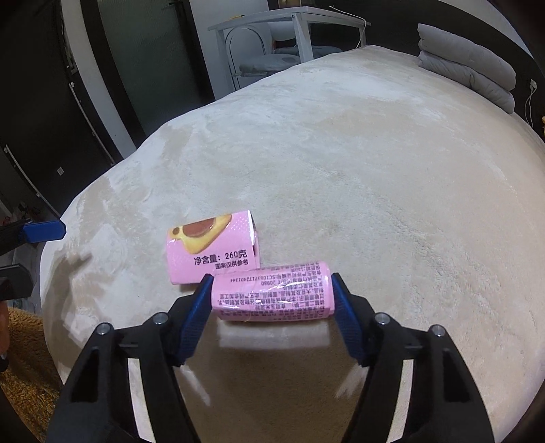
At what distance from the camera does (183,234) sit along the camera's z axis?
0.131m

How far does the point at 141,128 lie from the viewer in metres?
1.060

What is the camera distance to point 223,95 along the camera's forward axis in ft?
4.546

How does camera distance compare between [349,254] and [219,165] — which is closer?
[349,254]

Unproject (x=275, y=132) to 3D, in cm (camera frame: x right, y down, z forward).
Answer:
(0.7, -10.9, 22.5)

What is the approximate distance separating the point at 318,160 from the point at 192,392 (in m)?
0.214

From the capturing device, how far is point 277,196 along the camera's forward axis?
17.0 centimetres

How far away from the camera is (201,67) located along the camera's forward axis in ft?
3.672

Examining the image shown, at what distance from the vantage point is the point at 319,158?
190 millimetres

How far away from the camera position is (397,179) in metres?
0.164

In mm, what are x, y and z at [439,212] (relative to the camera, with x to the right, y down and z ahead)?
(148, -12, 138)

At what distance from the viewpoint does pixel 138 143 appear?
1098 mm

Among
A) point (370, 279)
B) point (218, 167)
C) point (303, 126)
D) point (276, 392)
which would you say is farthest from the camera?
point (303, 126)

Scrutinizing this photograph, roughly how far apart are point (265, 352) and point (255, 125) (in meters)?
0.241

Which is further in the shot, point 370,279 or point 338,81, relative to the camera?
point 338,81

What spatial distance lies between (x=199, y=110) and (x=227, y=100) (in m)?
0.061

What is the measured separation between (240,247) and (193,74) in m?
1.551

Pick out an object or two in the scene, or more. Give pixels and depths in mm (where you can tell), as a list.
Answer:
- flattened pink box (211,252): 126 mm
- pink rolled wrapper (272,289): 100 mm
- yellow-brown rug (23,357)
